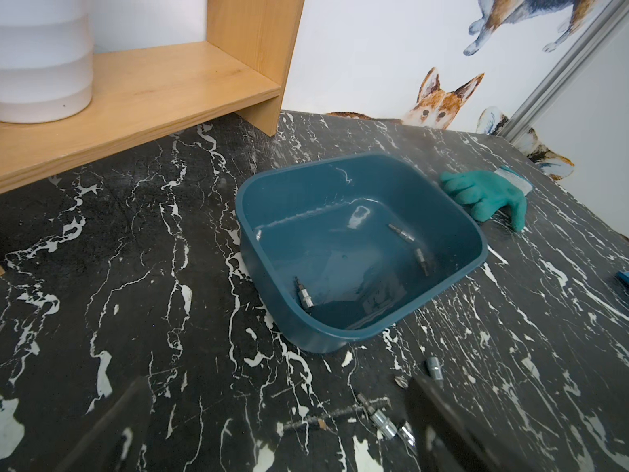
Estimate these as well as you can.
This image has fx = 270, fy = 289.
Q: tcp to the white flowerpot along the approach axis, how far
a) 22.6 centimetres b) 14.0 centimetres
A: b) 14.0 centimetres
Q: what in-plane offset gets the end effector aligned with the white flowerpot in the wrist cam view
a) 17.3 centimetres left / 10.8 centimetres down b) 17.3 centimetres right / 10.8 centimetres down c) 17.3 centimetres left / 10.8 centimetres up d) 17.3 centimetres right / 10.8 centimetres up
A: c) 17.3 centimetres left / 10.8 centimetres up
